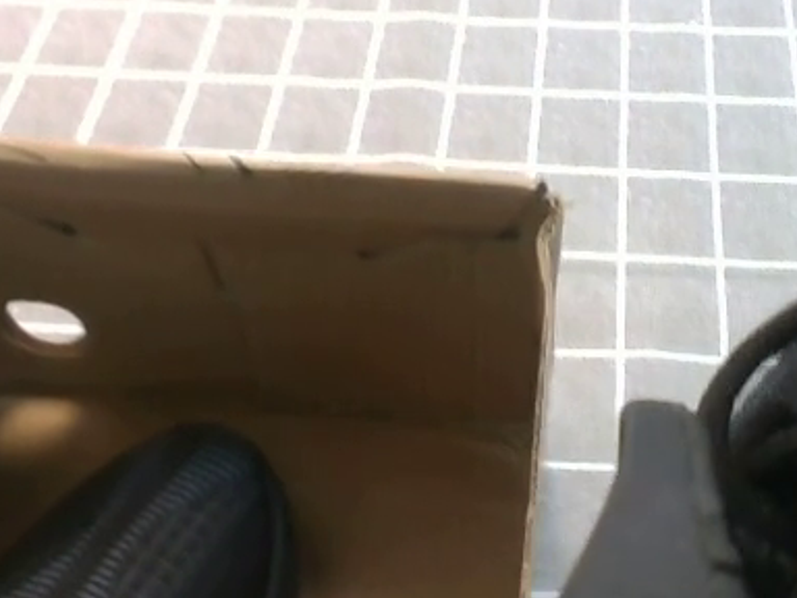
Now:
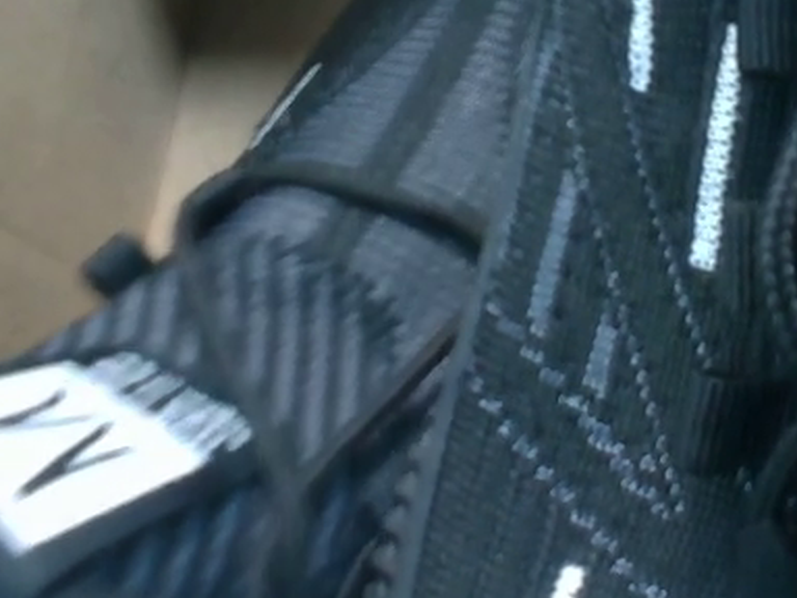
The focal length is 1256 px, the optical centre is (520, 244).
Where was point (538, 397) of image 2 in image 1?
out of view
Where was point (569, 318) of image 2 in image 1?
out of view
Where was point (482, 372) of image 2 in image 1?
out of view
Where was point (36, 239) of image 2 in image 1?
out of view
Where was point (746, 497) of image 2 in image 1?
out of view
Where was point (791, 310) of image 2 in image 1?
out of view
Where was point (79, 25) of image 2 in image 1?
out of view
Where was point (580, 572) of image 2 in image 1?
out of view
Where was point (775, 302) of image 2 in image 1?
out of view
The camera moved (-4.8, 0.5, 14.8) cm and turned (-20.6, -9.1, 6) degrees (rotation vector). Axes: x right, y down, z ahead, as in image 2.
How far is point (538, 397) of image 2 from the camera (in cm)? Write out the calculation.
Same point in image 1: out of view, so can't triangulate
Estimated depth ~ 13.6 cm
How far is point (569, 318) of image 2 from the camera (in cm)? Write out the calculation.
Same point in image 1: out of view, so can't triangulate
Estimated depth ~ 13.5 cm
